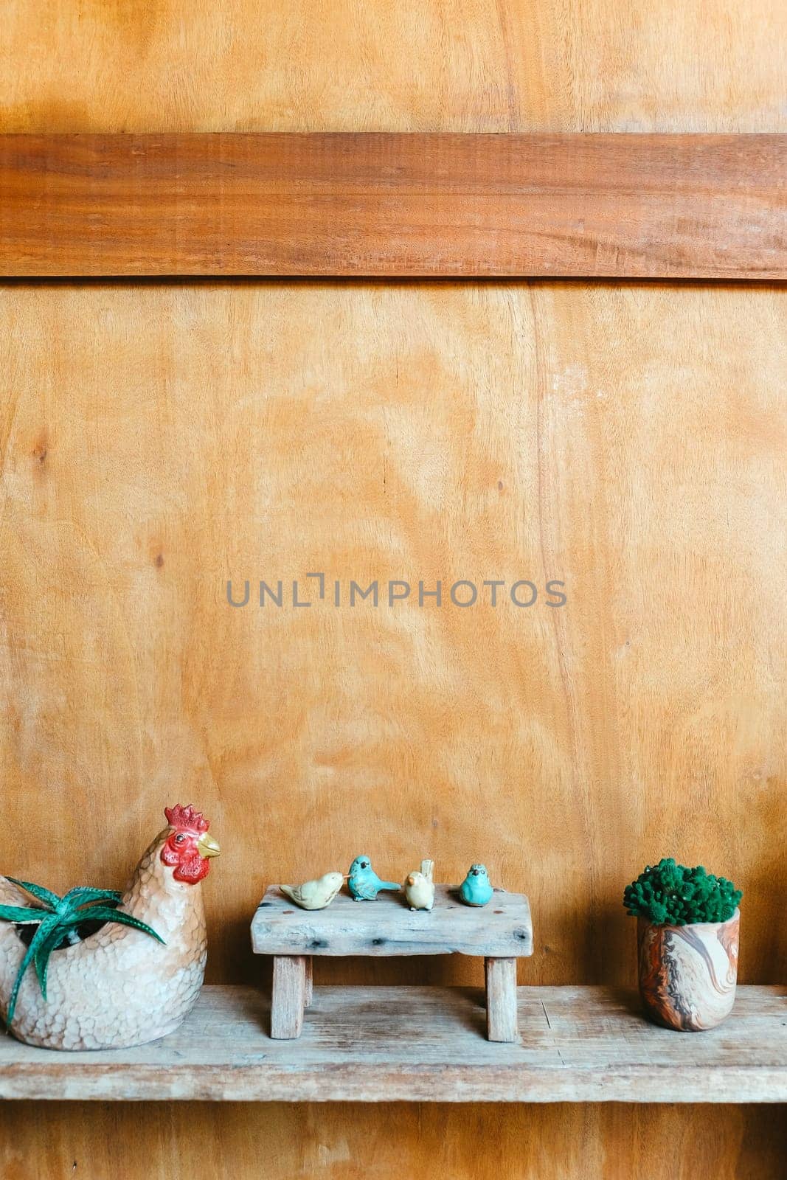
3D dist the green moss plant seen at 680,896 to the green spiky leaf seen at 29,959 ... 22.8 in
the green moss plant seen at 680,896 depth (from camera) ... 45.8 in
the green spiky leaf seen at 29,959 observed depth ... 44.4 in
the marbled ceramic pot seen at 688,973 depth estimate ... 45.4 in
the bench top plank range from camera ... 45.0 in
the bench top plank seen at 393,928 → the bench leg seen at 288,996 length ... 4.5 in
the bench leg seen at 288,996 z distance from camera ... 45.6 in
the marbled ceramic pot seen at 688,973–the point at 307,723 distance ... 17.0 in
